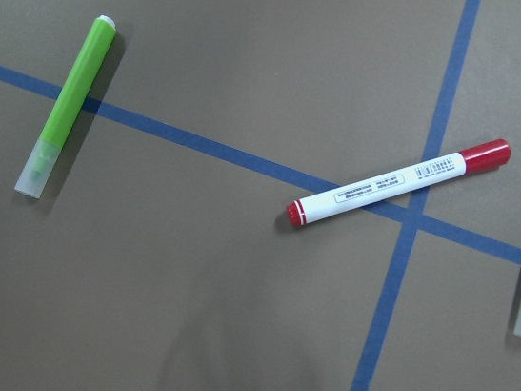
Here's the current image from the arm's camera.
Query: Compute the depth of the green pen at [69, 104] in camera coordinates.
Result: 29.0 cm
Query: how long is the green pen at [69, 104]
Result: 13.1 cm
